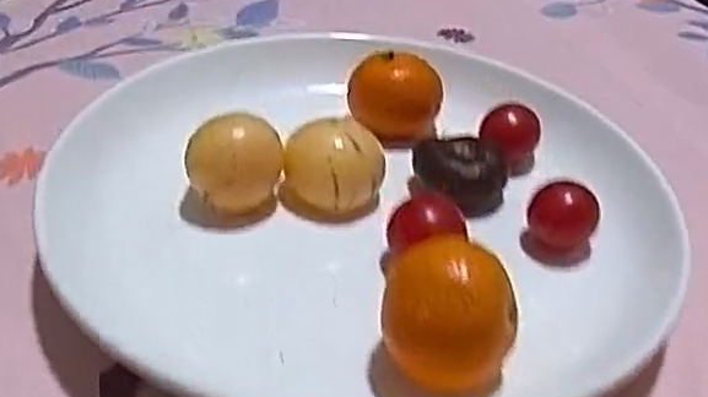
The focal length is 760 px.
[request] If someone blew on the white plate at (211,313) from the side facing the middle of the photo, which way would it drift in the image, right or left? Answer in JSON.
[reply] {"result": "left"}
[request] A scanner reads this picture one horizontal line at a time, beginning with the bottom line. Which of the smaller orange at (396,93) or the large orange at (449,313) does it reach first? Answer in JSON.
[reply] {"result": "the large orange"}
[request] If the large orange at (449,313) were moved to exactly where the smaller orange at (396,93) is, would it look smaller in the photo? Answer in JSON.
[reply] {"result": "yes"}
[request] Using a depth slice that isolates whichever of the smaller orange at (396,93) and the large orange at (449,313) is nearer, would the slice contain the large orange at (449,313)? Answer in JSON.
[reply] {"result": "yes"}
